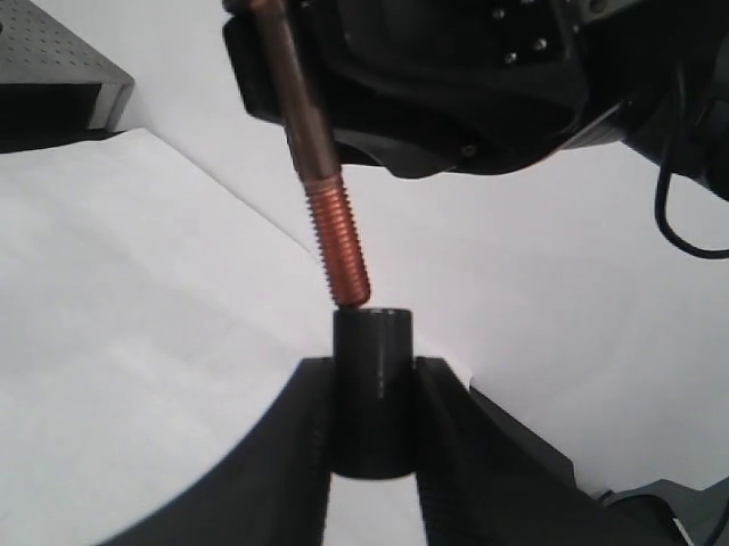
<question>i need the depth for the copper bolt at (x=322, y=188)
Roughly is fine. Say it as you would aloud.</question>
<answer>Eleven centimetres.</answer>
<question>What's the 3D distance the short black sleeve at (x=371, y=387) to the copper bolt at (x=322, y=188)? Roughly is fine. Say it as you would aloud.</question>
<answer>Four centimetres.</answer>
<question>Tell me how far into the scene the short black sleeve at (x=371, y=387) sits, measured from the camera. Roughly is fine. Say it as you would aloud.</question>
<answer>Eleven centimetres.</answer>
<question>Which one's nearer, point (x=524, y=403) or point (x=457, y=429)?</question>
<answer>Point (x=457, y=429).</answer>
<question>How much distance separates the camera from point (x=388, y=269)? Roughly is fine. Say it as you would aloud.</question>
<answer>Seventy-seven centimetres.</answer>
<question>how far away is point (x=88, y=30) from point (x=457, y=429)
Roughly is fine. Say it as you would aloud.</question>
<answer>Eighty-eight centimetres.</answer>
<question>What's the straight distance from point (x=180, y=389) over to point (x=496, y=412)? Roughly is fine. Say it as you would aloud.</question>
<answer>Forty-five centimetres.</answer>
